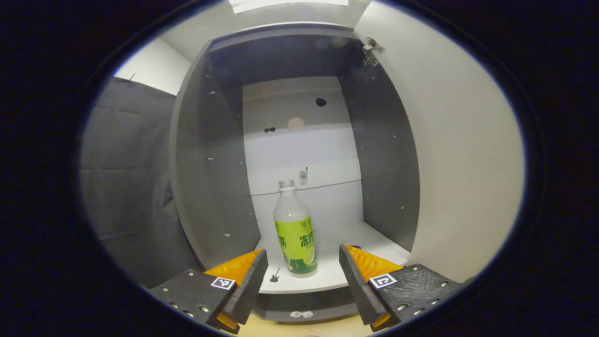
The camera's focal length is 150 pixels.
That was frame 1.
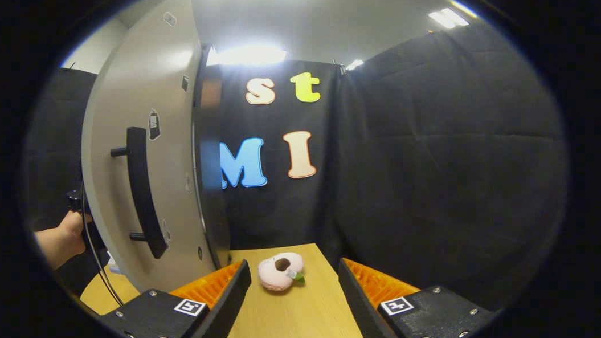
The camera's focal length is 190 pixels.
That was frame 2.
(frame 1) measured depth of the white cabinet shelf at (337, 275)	23 cm
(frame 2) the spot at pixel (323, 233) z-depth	101 cm
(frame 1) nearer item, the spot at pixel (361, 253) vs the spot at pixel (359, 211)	The spot at pixel (361, 253)
